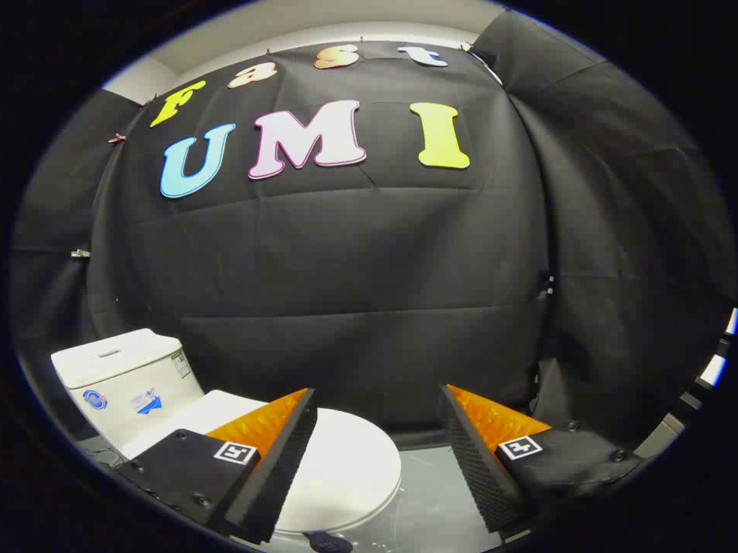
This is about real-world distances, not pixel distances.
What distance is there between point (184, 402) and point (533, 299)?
1.073m

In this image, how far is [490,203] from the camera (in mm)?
696

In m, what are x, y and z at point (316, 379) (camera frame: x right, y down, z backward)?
(-0.164, 0.359, -0.703)

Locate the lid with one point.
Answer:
(347, 461)

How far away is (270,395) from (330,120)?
3.459ft

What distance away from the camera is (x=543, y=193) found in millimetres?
689

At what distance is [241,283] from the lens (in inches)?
27.12

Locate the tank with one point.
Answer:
(125, 376)

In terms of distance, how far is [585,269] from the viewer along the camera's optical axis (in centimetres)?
53.9

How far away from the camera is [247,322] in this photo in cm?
69.2

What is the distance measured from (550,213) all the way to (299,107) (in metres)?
0.960

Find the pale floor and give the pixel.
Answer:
[425,500]

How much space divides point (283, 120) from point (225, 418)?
98.4 centimetres

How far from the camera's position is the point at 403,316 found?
0.703 m

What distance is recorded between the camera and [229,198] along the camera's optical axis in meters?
0.678

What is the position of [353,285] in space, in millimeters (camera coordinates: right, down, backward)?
(-44, 28, -698)

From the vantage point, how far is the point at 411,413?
719mm
